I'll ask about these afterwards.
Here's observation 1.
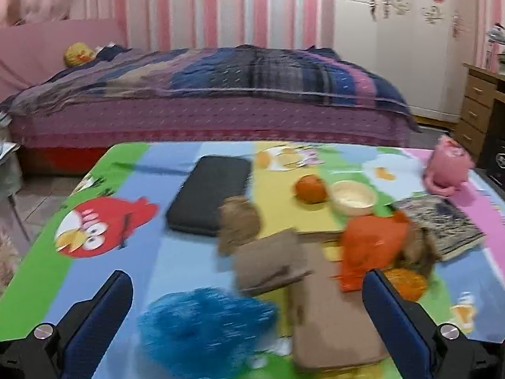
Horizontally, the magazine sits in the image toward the right.
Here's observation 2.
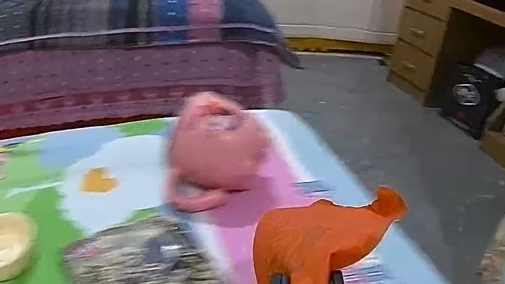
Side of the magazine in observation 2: left.
